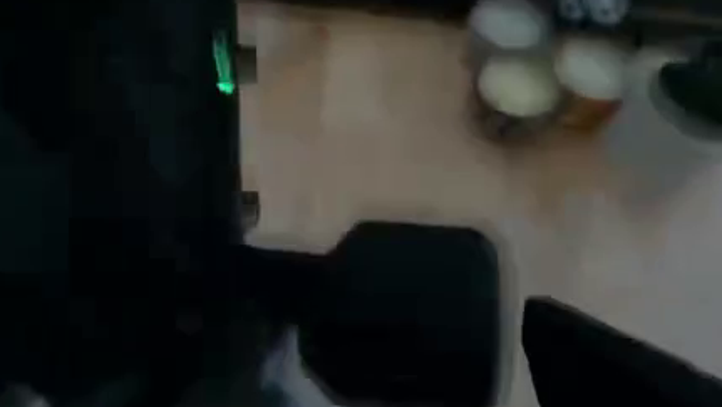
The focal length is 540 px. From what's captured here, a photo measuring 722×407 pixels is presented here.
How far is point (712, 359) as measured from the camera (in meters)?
0.347

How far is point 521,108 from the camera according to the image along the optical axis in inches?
15.08

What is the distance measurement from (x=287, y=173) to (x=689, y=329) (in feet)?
0.933

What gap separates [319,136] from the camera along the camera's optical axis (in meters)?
0.397

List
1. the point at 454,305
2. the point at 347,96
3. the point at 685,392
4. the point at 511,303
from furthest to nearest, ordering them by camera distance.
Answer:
the point at 347,96
the point at 511,303
the point at 454,305
the point at 685,392

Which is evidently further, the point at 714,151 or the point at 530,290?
the point at 714,151

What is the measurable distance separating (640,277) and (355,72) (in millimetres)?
253

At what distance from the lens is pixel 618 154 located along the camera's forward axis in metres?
0.418

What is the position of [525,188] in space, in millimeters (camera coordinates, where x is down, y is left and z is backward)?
(-11, -117, -396)

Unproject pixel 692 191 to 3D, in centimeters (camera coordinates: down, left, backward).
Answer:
(-0.9, -24.8, -41.5)

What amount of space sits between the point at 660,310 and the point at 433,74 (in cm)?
23.7

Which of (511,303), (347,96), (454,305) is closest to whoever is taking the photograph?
(454,305)

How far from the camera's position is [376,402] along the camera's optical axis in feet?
0.352

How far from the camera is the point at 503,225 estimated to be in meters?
0.378

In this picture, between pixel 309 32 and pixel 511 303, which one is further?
pixel 309 32

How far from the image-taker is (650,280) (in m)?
0.371

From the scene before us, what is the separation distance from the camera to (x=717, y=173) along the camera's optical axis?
0.426m

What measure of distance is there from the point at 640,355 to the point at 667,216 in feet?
1.209

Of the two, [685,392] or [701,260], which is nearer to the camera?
[685,392]

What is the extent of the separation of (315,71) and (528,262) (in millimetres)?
214

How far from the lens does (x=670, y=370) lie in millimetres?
74

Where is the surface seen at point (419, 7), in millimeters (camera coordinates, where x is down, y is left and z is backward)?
(-167, -49, -474)

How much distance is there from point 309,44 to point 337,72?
0.037 meters
